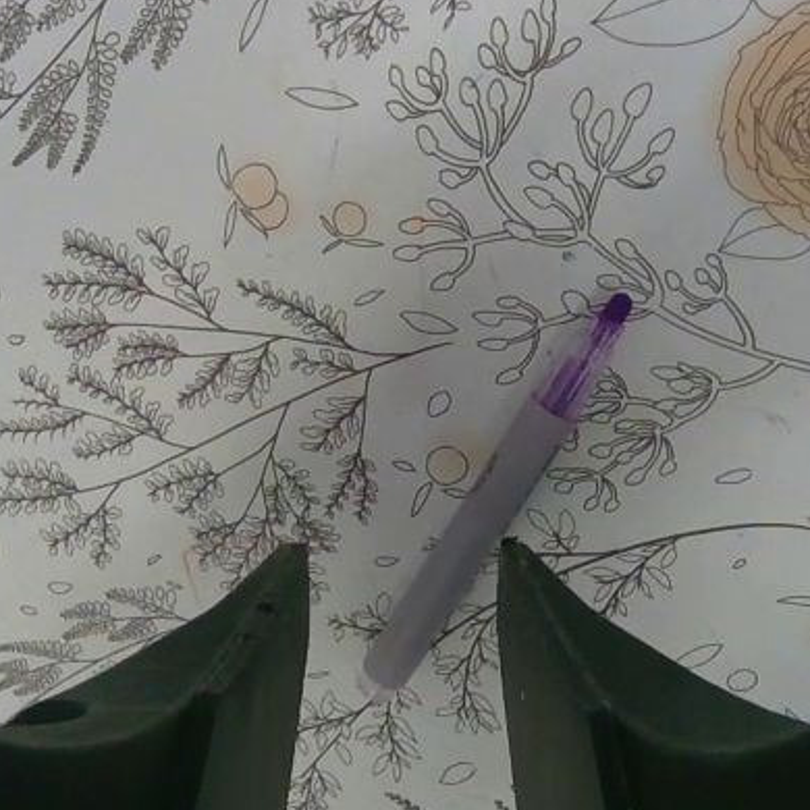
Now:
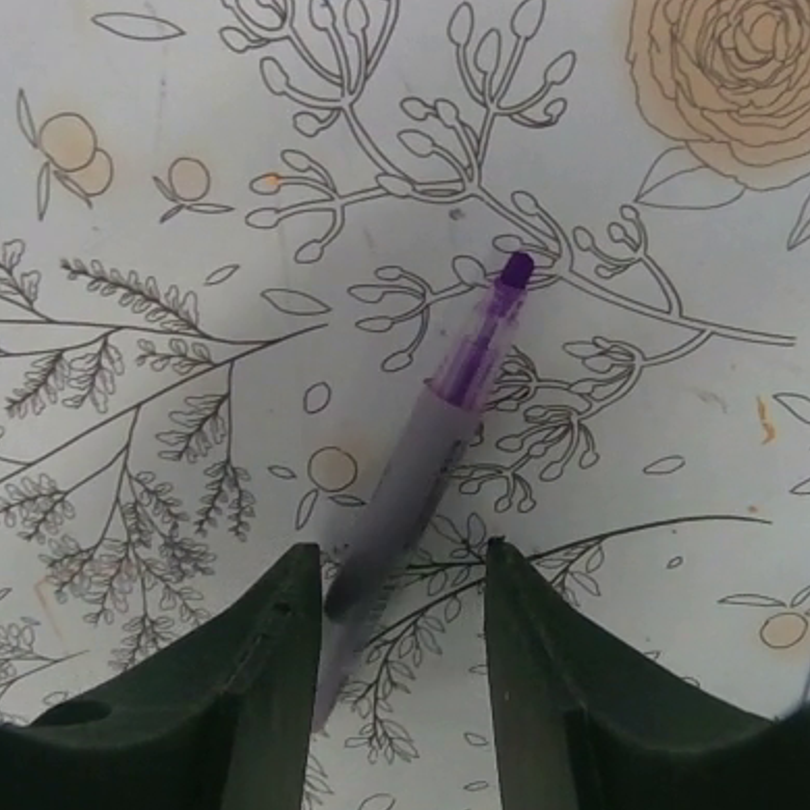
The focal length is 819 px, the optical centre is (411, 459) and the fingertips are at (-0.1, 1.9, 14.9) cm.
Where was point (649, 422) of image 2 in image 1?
[722, 438]
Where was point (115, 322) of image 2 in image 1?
[276, 333]
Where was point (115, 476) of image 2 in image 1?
[261, 462]
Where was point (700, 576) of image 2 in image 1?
[762, 577]
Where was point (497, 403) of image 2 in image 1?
[591, 416]
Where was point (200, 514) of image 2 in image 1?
[330, 498]
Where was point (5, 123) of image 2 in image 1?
[206, 170]
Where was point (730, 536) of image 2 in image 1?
[789, 543]
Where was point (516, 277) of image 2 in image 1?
[616, 314]
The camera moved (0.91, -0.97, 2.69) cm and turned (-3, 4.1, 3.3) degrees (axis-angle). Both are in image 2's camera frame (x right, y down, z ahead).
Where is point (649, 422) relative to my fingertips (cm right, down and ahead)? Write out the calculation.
Same point in image 1: (722, 438)
Lens distortion: small
Corrected for the turn = (722, 438) rotated by (3, -4.1, -3.3) degrees = (655, 380)
Disparity in y = 380 - 422 = -42 px
Pixels from centre = 380 - 459 = -79 px
Depth = (focal length × move down - pixels from centre × move ahead) / disparity = (819 × (-0.97) - (-79) × 2.69) / (-42) = (-794.43 - (-212.51)) / (-42) = -581.92 / (-42) = 13.9 cm
Right of the camera = (x - centre x) × depth / focal length = (649 - 411) × 13.9 / 819 = 4.0 cm
Down from the camera = (y - centre y) × depth / focal length = (422 - 459) × 13.9 / 819 = -0.6 cm
Offset = (right, down, depth) - fingertips = (4.0, -0.6, 13.9) - (-0.1, 1.9, 14.9) = (4.1, -2.5, -1.0) cm
Between the fingers? no
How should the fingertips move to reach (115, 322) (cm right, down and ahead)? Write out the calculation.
Same point in image 1: (276, 333)
Lens distortion: small
Corrected for the turn = (276, 333) rotated by (3, -4.1, -3.3) degrees = (205, 296)
Disparity in x = 205 - 115 = 90 px
Pixels from centre = 205 - 411 = -206 px
Depth = (focal length × move right - pixels from centre × move ahead) / disparity = (819 × 0.91 - (-206) × 2.69) / 90 = (745.29 - (-554.14)) / 90 = 1299.43 / 90 = 14.4 cm
Right of the camera = (x - centre x) × depth / focal length = (115 - 411) × 14.4 / 819 = -5.2 cm
Down from the camera = (y - centre y) × depth / focal length = (322 - 459) × 14.4 / 819 = -2.4 cm
Offset = (right, down, depth) - fingertips = (-5.2, -2.4, 14.4) - (-0.1, 1.9, 14.9) = (-5.1, -4.3, -0.5) cm
Between the fingers? no
